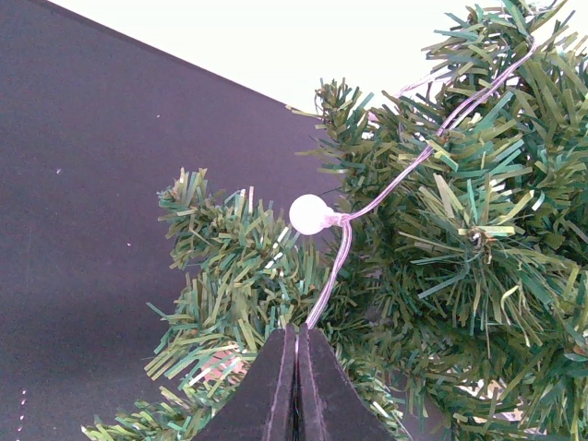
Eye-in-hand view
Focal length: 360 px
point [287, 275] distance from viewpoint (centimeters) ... 15.8
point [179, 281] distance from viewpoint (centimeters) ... 32.4
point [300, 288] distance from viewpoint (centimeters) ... 16.3
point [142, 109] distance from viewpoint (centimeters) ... 38.4
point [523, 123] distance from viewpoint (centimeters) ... 11.4
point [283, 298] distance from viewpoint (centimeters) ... 15.8
